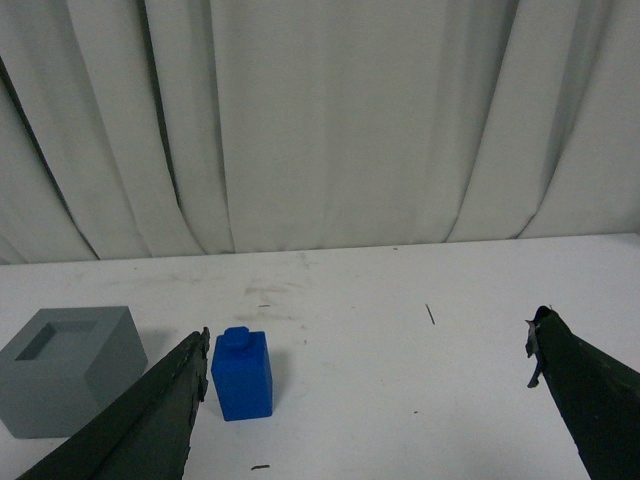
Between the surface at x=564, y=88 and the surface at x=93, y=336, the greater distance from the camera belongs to the surface at x=564, y=88.
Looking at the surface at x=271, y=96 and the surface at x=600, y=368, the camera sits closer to the surface at x=600, y=368.
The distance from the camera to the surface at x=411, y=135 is 20in.
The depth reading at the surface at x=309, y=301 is 21in.
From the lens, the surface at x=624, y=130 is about 21in away.
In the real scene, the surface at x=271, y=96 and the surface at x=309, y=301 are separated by 10in, point to point.
